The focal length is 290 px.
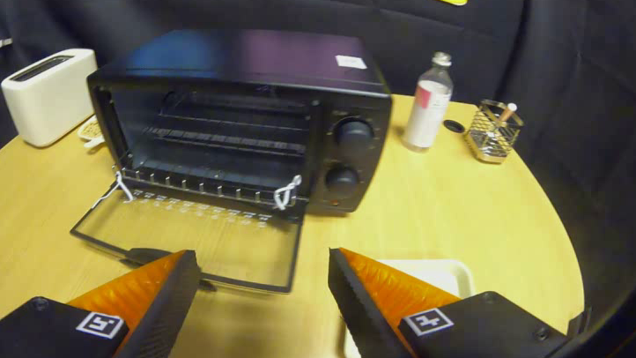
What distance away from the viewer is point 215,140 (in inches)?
15.86

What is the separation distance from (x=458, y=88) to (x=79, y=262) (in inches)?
42.57

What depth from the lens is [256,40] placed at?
0.350 meters

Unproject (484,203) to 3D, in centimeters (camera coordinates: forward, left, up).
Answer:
(41.2, -27.1, -5.4)

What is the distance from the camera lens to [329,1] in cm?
62.8

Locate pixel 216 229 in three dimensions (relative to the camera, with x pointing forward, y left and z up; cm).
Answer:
(33.0, 12.0, -7.3)

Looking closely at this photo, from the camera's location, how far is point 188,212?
34.2 centimetres

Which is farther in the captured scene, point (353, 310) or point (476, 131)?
point (476, 131)

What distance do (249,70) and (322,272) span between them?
10.19 inches

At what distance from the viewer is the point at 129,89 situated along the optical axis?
24.0 cm

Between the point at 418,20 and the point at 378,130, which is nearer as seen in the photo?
the point at 378,130

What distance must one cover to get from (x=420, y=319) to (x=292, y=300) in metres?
0.228

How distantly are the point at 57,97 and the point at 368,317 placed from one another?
2.037 ft

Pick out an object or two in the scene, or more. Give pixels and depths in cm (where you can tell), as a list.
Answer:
- bottle [427,115]: 47.3 cm
- white toaster [48,95]: 33.9 cm
- wire basket [492,130]
- black toaster oven [253,119]
- glass door [200,238]
- white tray [448,273]: 31.3 cm

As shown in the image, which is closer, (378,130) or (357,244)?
(378,130)

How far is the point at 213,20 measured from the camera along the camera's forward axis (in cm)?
63.2

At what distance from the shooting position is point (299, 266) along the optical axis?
1.025ft

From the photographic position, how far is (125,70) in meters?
0.243
